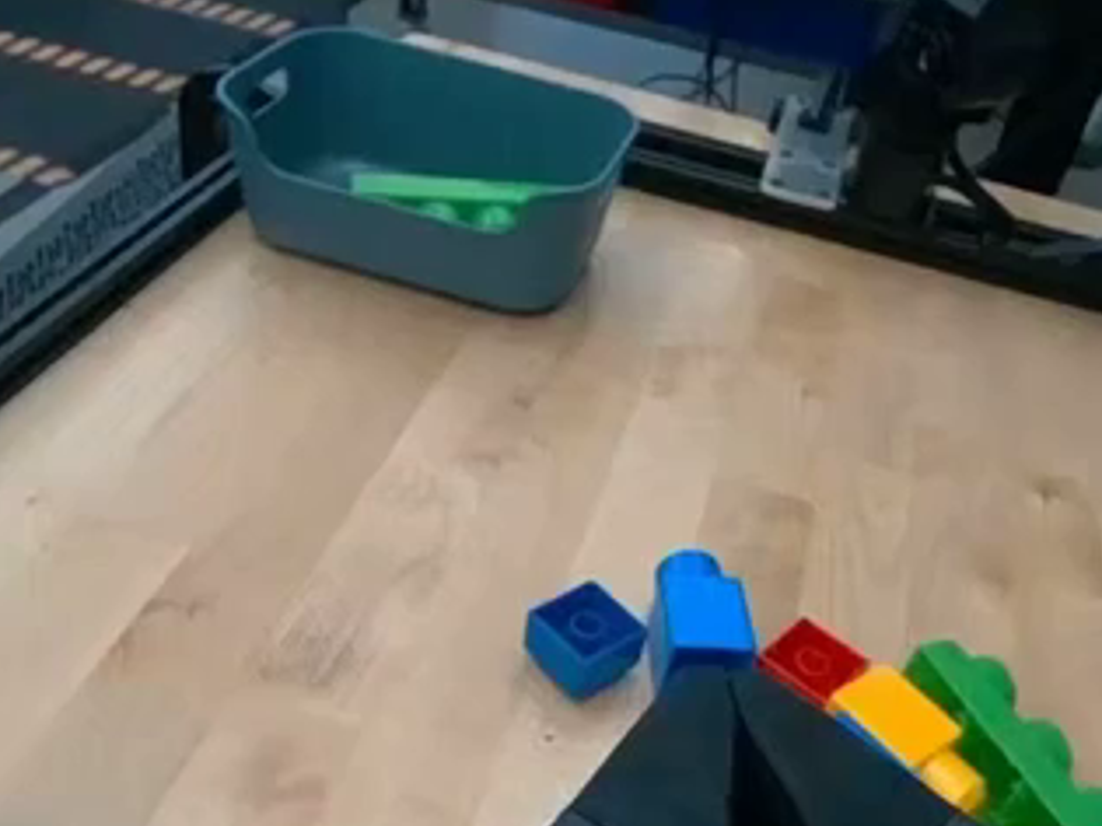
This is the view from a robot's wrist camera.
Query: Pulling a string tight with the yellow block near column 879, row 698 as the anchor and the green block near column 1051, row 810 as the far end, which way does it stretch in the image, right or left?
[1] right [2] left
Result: 1
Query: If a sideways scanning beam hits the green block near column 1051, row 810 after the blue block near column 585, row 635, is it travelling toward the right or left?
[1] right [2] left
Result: 1
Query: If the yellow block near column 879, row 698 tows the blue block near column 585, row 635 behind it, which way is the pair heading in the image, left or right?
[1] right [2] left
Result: 1
